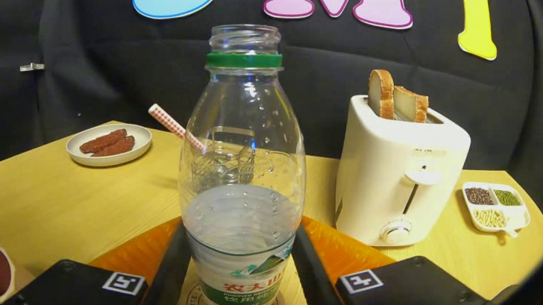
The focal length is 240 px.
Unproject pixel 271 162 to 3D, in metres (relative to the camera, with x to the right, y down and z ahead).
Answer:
(0.000, 0.005, 0.096)

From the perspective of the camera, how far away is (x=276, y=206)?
102mm

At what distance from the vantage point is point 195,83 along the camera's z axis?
0.563 metres

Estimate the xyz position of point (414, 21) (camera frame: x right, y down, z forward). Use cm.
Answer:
(32.2, -30.1, 38.7)

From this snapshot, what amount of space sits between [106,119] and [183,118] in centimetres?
35.9

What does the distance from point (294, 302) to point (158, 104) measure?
2.091 feet

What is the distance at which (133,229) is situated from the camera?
0.251 meters

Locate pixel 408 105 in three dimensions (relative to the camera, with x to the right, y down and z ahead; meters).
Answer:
(0.169, -0.059, 0.261)

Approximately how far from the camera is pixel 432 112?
0.868 feet

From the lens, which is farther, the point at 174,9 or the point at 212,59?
the point at 174,9

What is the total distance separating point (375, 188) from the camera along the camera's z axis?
22.1cm

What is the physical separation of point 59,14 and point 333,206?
44.63 inches

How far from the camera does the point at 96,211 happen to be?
26.6cm

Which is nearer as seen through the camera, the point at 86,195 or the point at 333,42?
the point at 86,195

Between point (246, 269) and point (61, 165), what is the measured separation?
466 mm

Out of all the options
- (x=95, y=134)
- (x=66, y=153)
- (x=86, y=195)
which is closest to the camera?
(x=86, y=195)

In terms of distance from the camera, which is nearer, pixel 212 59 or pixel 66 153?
pixel 212 59

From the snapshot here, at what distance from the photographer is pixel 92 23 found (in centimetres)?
54.4

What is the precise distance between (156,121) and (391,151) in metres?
0.653

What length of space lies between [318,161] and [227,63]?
42.0 centimetres

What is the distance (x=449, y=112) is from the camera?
0.459 metres

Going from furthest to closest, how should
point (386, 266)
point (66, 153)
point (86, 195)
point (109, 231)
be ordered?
point (66, 153)
point (86, 195)
point (109, 231)
point (386, 266)

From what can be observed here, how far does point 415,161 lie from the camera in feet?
0.641
